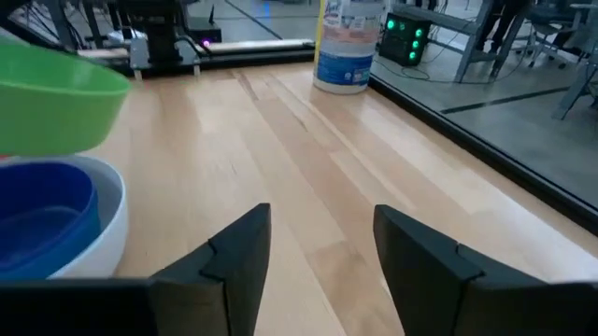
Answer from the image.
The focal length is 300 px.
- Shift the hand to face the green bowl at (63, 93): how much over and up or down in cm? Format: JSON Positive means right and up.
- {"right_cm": -13.6, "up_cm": 3.6}
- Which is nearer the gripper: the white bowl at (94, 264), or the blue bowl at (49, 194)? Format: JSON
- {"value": "white bowl"}
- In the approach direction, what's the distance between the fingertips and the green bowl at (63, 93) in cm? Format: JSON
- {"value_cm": 6.7}
